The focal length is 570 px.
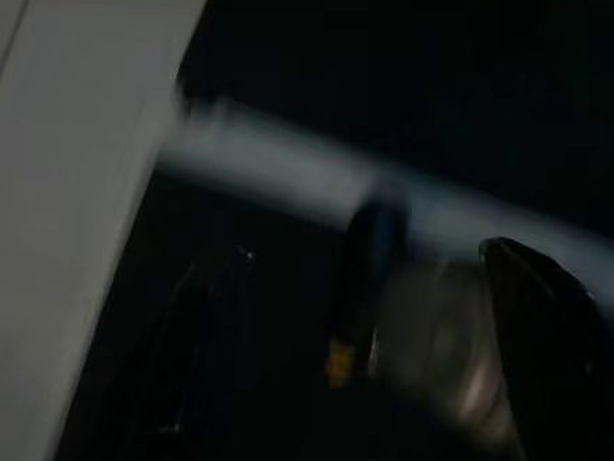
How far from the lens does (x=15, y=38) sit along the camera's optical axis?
2.239 feet

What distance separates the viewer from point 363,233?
0.64m

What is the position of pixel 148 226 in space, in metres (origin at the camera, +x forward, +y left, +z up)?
(0.652, 0.180, 0.005)

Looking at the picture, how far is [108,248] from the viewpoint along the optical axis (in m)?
0.66

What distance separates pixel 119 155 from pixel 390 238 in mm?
325

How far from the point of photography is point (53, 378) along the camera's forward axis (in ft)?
2.21

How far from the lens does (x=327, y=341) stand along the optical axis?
0.65 metres

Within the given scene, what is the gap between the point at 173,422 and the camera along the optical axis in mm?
70

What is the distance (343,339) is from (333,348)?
0.059 feet

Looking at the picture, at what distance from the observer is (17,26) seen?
684 mm

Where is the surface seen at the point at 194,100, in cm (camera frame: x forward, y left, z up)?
(64.0, 12.8, 14.9)

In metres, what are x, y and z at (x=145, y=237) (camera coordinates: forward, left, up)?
(0.653, 0.183, -0.007)

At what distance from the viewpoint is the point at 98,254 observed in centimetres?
65.9

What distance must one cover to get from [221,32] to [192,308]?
0.60 meters

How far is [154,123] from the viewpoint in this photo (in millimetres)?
645
